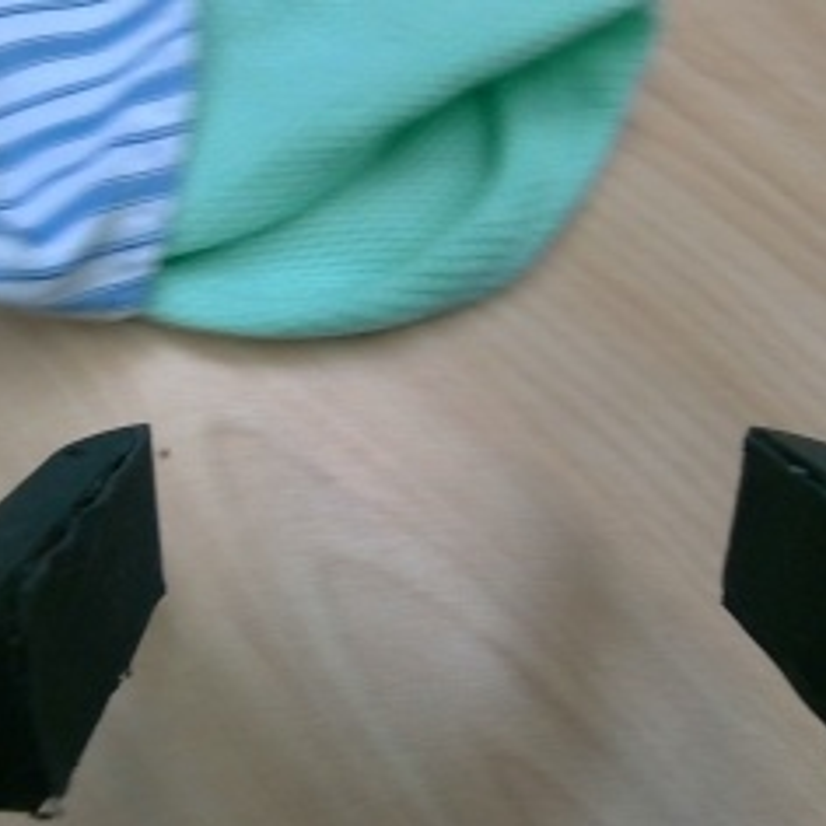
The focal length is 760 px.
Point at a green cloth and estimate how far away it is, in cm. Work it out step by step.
Position in the image: (411, 120)
Edge pixels: (190, 168), (596, 168)
Apparent size = 596 − 190 = 406 px
Real size ≈ 7.8 cm
Depth = focal length × real size / apparent size = 760 × 7.8 / 406 = 14.6 cm
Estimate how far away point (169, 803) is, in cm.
10.7
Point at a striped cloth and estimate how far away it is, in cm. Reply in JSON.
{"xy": [36, 148], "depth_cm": 12.6}
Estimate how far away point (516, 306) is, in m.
0.14
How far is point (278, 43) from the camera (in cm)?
14.1
